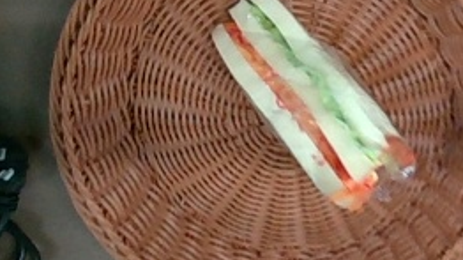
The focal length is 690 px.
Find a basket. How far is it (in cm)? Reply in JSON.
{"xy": [191, 193], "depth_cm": 48.7}
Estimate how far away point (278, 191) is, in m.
0.480
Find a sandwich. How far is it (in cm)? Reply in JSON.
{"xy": [345, 142], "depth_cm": 35.4}
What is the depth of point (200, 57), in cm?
45.1
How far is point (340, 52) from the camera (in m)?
0.440
